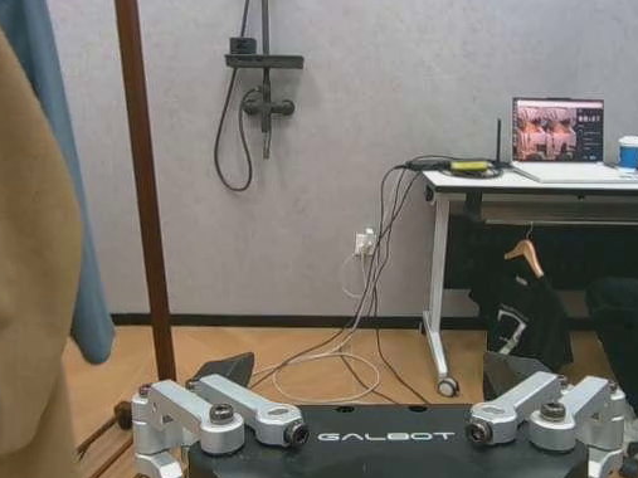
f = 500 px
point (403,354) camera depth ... 6.5 ft.
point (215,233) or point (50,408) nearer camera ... Point (50,408).
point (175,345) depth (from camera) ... 6.8 ft.
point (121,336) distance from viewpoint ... 6.9 ft.
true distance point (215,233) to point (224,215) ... 0.3 ft.
